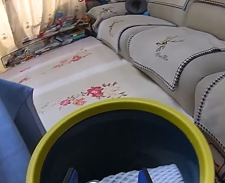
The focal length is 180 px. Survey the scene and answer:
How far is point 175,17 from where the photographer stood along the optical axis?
1.478 metres

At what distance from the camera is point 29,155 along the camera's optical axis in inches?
10.48

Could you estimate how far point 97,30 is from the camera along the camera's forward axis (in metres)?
1.910

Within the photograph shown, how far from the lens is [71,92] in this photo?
4.061 feet

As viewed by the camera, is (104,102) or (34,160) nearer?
(34,160)

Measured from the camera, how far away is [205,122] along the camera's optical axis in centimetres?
66.3

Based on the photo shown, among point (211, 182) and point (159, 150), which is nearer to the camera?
point (211, 182)

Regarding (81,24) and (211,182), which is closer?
(211,182)

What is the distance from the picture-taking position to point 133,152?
298 mm

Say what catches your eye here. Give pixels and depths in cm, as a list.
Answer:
- yellow-rimmed bin [200,142]: 19.0 cm
- beige sofa [224,56]: 79.5 cm

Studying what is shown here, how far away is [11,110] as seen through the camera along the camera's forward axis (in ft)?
1.303

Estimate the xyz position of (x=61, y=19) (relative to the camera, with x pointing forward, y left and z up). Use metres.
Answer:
(2.420, 0.736, 1.094)

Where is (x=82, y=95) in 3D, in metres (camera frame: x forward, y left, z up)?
(1.181, 0.199, -0.023)

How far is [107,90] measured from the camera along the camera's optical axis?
3.838 feet

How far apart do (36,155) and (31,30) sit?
8.829 feet

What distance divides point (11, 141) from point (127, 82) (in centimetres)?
99.5

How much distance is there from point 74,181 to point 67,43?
232.6 cm

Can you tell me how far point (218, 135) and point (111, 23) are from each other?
4.415ft
